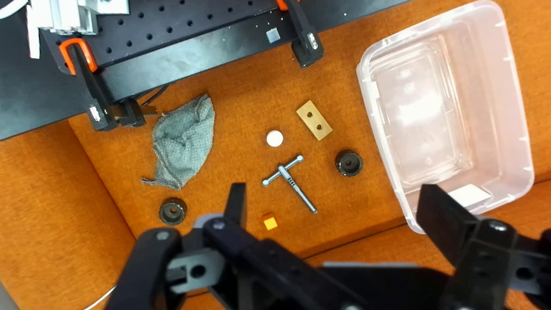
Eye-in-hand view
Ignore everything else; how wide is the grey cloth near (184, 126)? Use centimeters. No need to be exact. 13 centimeters.
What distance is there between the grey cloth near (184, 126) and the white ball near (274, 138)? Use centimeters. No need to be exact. 19 centimeters.
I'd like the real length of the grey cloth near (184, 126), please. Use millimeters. 200 millimeters.
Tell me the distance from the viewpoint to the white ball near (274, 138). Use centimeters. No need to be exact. 68 centimeters.
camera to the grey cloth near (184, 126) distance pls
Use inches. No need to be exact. 27 inches.
